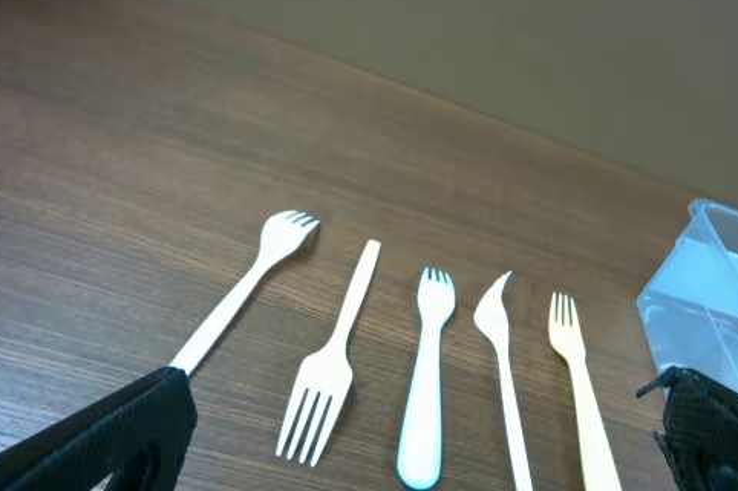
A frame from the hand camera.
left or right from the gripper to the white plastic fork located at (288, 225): left
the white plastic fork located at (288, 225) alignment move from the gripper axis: left by 0.096 m, down by 0.081 m
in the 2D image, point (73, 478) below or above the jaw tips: below
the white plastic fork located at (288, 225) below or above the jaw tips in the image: above
